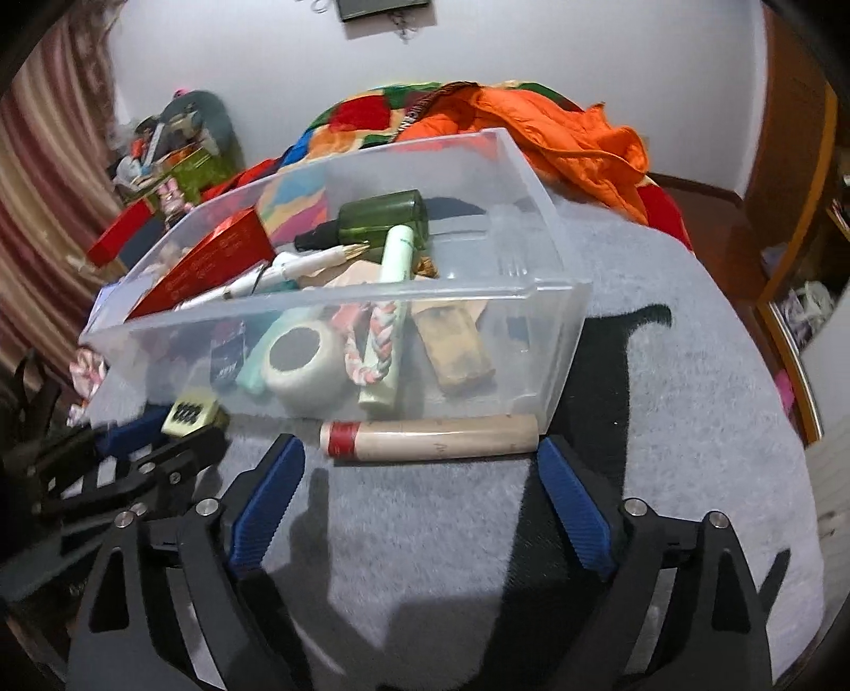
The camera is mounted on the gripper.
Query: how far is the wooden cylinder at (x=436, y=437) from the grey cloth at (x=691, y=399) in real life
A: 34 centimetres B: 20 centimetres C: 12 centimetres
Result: C
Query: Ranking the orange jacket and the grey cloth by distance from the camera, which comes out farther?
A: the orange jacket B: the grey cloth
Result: A
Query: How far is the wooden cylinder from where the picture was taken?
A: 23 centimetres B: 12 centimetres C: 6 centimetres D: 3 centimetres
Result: B
